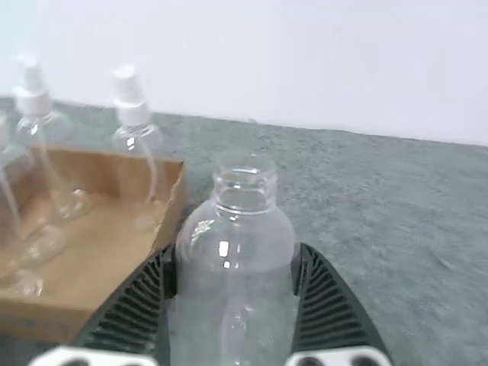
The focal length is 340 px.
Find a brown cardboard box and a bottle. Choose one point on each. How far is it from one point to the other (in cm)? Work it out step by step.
Brown cardboard box: at (105, 249), depth: about 30.3 cm
Bottle: at (238, 247), depth: about 11.4 cm
Difference in the image plane: about 12.9 cm
Depth difference = 30.3 - 11.4 = 18.9 cm
Total distance = sqrt(difference in the image plane^2 + depth difference^2) = sqrt(12.9^2 + 18.9^2) = 22.9 cm
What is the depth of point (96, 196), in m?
0.343
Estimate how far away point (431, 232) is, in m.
0.331
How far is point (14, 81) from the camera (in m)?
0.482
